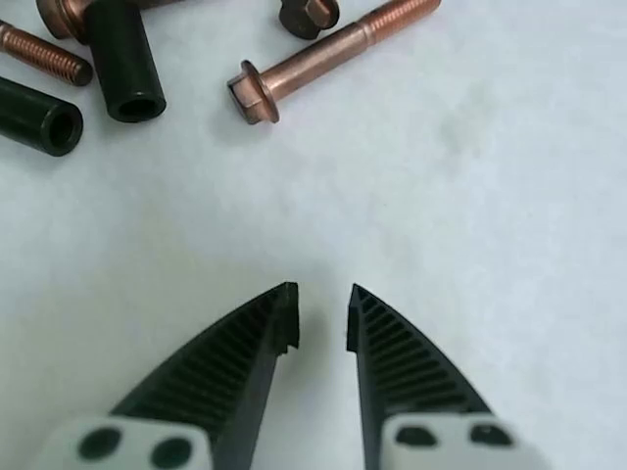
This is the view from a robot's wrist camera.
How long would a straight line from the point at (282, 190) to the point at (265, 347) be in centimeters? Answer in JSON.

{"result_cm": 5.6}

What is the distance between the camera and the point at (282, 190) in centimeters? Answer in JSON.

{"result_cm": 14.2}

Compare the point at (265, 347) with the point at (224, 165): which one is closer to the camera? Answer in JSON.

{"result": "point at (265, 347)"}

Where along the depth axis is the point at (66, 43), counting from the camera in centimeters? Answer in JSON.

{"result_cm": 15.1}

